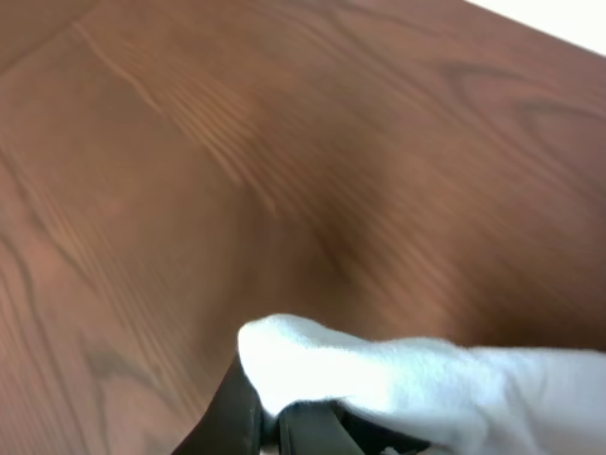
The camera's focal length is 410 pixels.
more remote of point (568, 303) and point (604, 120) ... point (604, 120)
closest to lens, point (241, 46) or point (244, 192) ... point (244, 192)
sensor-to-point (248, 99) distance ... 48.5 centimeters
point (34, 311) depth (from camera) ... 40.2 centimeters
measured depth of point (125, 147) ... 48.2 centimeters
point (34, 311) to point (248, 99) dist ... 33.1 centimeters
